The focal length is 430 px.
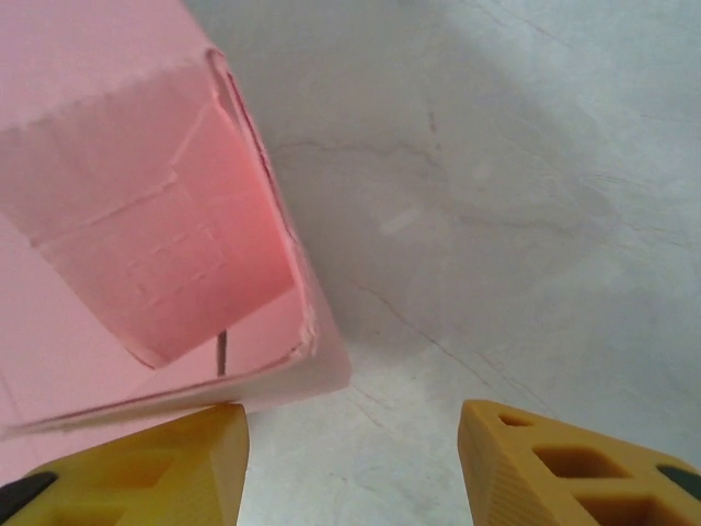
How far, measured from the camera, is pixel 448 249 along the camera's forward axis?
166 mm

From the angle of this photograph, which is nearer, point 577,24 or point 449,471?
point 449,471

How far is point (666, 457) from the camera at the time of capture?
0.065 meters

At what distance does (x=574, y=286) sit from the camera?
155mm

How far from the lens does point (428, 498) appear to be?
0.496 feet

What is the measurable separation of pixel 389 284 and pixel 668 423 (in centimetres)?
10.4

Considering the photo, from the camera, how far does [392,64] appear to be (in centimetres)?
18.5

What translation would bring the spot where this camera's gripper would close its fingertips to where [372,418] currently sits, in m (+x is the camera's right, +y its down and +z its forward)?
(0.009, 0.022, 0.067)

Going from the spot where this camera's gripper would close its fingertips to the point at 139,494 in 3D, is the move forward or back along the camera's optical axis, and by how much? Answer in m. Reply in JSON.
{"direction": "back", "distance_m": 0.033}

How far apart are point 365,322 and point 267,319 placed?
0.129ft

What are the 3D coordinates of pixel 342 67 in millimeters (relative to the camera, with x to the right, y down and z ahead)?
(-1, -87, 190)

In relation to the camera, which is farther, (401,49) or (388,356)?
(401,49)

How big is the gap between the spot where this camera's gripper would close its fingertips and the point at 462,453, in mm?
24

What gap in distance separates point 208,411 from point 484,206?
4.95 inches

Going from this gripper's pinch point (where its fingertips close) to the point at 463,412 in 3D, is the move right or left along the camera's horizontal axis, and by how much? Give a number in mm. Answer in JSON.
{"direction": "right", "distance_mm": 23}

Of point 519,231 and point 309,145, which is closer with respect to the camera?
point 519,231

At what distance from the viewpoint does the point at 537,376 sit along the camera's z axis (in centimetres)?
15.2

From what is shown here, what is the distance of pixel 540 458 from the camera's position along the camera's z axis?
2.74 inches

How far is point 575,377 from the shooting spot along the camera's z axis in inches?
5.88

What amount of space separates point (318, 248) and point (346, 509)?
3.88 inches

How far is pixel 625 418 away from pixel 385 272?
0.096 metres

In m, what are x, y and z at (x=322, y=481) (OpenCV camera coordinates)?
(-0.008, 0.081, 0.159)

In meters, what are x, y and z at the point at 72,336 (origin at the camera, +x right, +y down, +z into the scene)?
(-0.112, 0.030, 0.175)

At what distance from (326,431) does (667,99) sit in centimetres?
17.9

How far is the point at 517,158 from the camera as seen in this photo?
0.167m
